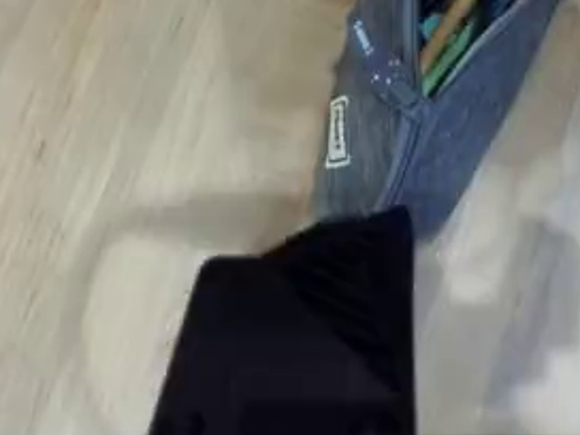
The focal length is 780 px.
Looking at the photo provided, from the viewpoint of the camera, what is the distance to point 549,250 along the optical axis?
1.474 ft

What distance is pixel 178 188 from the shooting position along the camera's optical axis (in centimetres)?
45.8

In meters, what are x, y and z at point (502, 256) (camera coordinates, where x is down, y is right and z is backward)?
(0.024, 0.126, -0.450)

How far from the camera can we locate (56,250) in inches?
17.99

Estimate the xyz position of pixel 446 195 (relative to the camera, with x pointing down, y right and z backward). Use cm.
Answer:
(-1.2, 8.5, -41.3)

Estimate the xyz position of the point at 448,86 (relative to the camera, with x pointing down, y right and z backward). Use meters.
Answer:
(-0.063, 0.076, -0.363)

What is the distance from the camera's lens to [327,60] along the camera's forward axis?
18.10 inches

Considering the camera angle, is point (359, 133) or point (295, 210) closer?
point (359, 133)

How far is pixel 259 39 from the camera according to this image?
0.462 meters

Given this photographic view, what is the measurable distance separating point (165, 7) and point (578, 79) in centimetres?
25.2

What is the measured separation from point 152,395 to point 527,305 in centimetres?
21.8

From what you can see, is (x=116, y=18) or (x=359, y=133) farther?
(x=116, y=18)

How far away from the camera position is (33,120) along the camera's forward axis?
1.517ft

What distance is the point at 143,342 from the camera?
45.2cm

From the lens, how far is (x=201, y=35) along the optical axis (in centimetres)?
46.3

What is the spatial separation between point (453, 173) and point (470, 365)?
11.8cm

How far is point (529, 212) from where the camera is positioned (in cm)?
45.1

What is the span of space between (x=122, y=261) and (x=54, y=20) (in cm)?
14.4

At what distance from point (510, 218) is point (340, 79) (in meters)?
0.132

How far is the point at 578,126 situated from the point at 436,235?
0.368 feet
